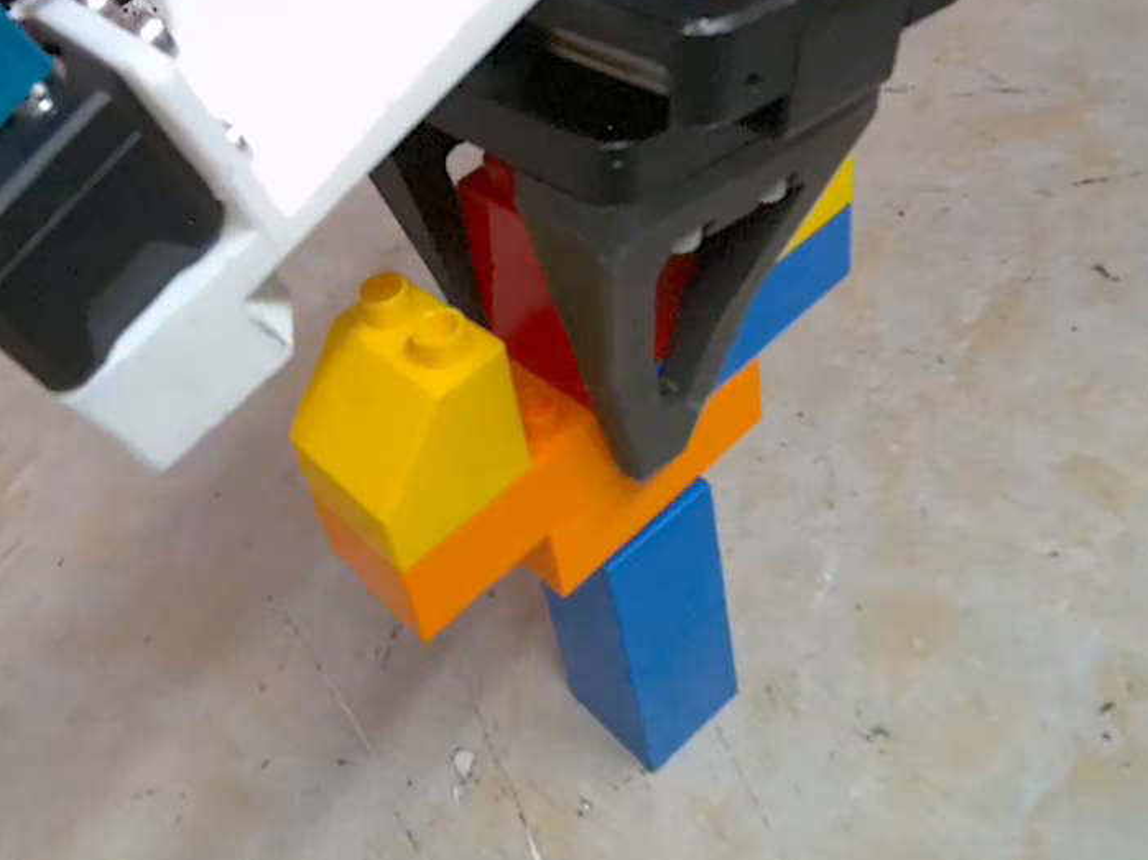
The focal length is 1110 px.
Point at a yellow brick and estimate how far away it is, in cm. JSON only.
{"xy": [413, 444], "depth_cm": 18.3}
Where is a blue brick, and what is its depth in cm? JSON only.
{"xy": [643, 637], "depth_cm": 25.4}
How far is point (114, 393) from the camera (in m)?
0.139
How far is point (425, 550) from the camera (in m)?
0.194
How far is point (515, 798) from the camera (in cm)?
28.5
